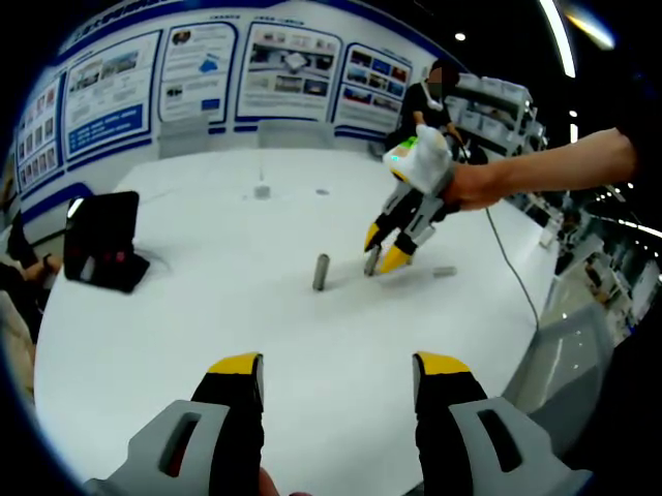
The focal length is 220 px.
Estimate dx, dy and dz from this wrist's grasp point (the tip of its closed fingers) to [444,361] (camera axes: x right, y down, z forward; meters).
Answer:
(0.050, -0.006, -0.028)

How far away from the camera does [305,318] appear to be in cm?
26.1

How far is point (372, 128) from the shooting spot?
2328 mm

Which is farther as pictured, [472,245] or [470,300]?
[472,245]

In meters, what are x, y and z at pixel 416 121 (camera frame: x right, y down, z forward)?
(0.577, -0.930, 1.272)

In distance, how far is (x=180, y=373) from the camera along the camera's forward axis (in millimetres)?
163

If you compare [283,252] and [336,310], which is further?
[283,252]

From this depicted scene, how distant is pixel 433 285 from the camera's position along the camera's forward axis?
355 mm

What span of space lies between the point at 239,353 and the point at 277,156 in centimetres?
83.6

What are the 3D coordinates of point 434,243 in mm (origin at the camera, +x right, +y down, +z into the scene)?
(235, -23, 478)

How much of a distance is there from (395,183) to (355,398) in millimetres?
778

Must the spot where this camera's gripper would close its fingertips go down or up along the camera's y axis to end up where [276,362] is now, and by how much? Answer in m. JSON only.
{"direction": "down", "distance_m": 0.058}

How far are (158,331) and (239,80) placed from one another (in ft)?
6.951

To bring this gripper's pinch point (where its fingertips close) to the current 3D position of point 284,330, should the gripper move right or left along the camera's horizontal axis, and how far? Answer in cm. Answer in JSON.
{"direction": "left", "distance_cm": 6.2}

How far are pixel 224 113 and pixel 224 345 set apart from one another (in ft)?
6.873

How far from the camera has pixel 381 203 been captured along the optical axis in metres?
0.604

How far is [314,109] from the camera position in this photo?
6.235 feet

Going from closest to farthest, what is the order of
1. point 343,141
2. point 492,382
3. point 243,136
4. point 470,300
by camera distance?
point 492,382, point 470,300, point 243,136, point 343,141

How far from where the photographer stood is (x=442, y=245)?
0.475 m

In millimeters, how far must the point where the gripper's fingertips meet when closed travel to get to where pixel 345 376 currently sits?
118

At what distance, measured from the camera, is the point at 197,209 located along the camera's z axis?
415 mm

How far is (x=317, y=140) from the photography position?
1080 mm

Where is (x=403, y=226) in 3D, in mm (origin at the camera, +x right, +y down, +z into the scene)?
(105, -40, 320)

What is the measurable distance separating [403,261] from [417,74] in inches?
120.54

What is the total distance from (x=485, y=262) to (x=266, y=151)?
0.970 m

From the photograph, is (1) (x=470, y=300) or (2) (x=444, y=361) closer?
(2) (x=444, y=361)

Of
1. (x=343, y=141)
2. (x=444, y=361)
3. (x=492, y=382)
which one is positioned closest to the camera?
(x=444, y=361)
